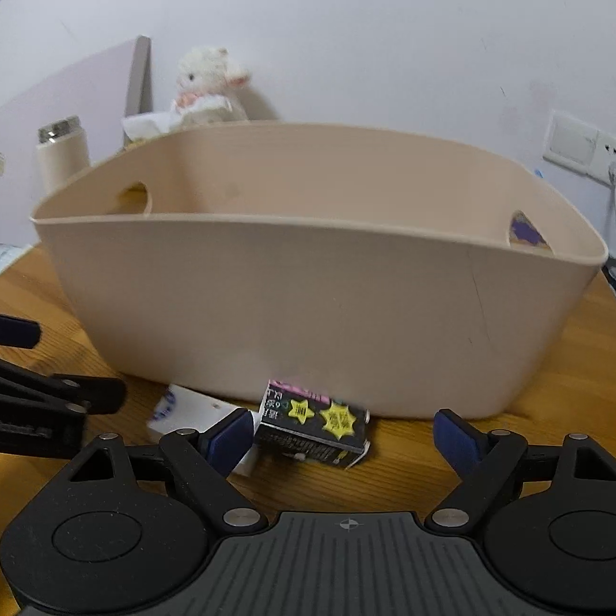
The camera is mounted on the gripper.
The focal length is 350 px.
1. Whats the length of the black box seen at column 304, row 424
Give it in m. Answer in JSON.
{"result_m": 0.052}
